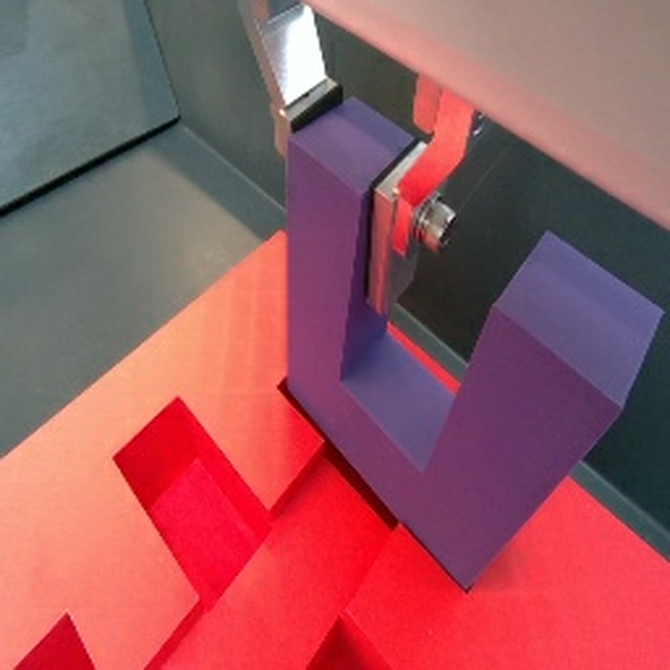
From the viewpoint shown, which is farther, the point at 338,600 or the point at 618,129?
the point at 338,600

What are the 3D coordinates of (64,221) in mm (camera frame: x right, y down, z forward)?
(-214, -69, 328)

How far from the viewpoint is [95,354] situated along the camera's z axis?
26.5 centimetres

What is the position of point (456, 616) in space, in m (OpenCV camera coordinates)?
(0.048, 0.078, 0.150)

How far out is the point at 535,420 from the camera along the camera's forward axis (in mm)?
101

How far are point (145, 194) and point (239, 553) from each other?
0.26m

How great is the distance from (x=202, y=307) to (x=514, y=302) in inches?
6.50

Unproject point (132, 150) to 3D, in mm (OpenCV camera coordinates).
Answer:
(-185, -131, 384)

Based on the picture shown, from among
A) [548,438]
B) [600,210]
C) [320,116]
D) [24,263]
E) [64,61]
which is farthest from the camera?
[64,61]

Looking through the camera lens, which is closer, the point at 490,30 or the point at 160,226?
the point at 490,30

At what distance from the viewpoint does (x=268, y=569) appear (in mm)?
163

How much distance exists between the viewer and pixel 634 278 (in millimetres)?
207

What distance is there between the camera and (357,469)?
177 millimetres

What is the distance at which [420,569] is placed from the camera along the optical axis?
157mm

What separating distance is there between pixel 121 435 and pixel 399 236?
0.454 ft

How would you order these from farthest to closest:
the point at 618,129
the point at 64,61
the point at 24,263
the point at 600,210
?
the point at 64,61
the point at 24,263
the point at 600,210
the point at 618,129

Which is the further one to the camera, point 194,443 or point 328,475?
point 194,443

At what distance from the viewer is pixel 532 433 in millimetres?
103

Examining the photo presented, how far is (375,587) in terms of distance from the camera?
0.15 m

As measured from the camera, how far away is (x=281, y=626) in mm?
154

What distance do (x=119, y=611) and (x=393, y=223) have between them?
5.44 inches

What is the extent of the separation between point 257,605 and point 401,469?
68mm

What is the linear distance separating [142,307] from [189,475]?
115 millimetres
